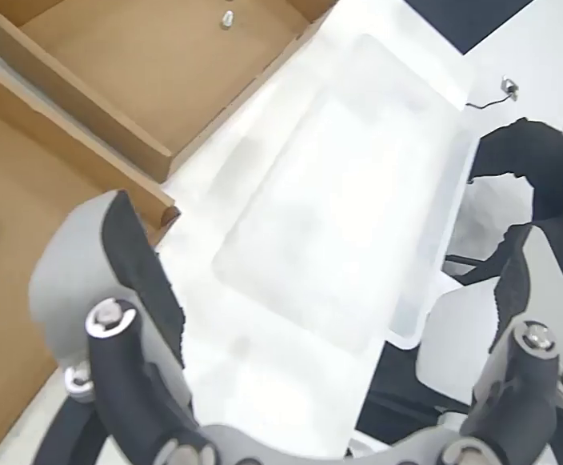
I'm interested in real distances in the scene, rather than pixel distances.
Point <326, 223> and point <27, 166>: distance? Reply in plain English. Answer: That's roughly 300mm.
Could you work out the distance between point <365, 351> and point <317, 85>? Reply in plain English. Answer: Roughly 340mm in a straight line.
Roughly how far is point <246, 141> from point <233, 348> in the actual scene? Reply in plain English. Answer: Approximately 224mm.
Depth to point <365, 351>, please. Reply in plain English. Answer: About 434mm from the camera.
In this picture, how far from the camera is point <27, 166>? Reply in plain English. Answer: I'd say 355mm.
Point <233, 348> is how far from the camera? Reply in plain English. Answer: Roughly 385mm from the viewpoint.
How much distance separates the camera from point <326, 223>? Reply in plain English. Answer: 453mm from the camera.
